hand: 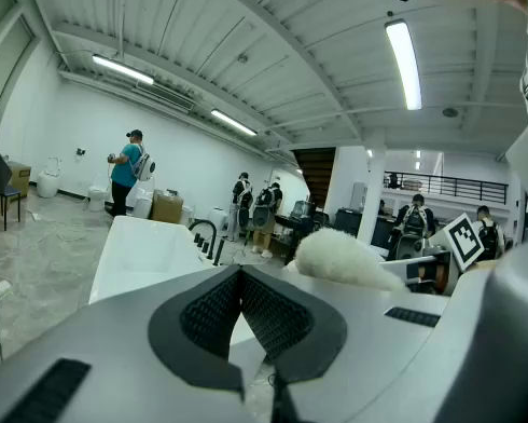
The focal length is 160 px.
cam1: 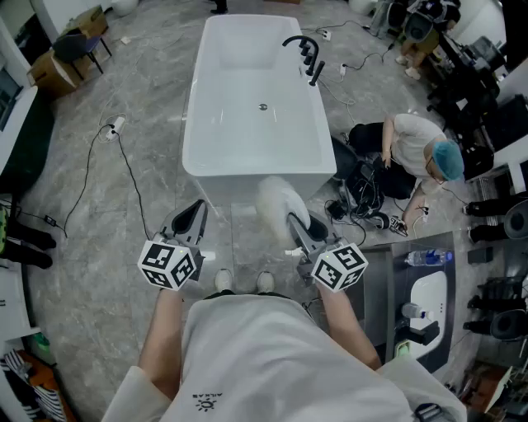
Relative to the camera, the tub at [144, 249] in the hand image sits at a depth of 132 centimetres.
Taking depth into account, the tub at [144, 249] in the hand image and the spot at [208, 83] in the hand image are 274 centimetres apart.
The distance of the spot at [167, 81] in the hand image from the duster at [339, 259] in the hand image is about 379 centimetres.
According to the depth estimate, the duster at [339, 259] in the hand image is 19 centimetres from the camera.
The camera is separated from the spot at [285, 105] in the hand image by 261 centimetres.
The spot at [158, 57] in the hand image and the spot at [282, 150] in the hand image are 387 centimetres apart.
